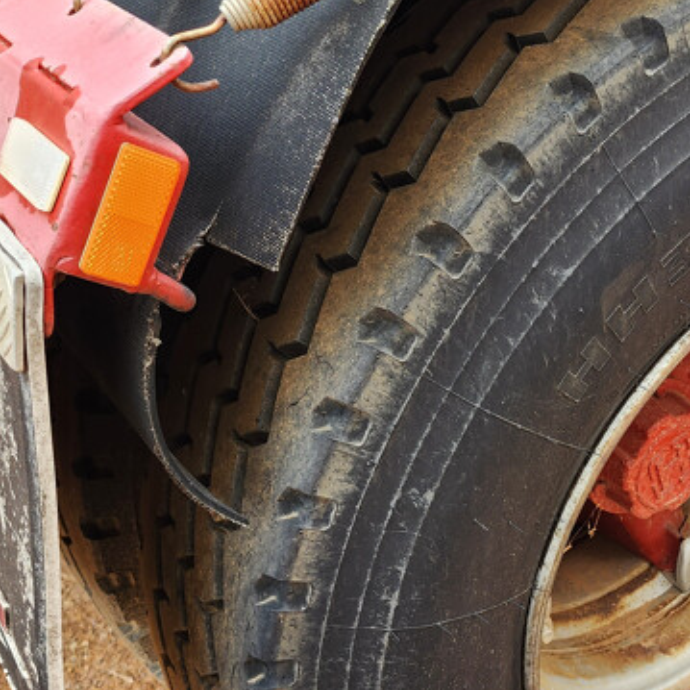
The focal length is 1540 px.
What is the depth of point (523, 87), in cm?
124.2
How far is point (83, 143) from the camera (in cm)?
102.9
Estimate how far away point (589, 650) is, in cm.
180.2
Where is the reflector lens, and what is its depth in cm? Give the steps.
Pixel: (131, 218)
Endpoints: (106, 279), (152, 152)
Apparent span = √((152 − 106)² + (279 − 152)²) = 135 px
Physical span ≈ 9.3 cm
Depth = focal length × physical span ÷ apparent span = 1540 × 9.3 ÷ 135 = 106.1 cm
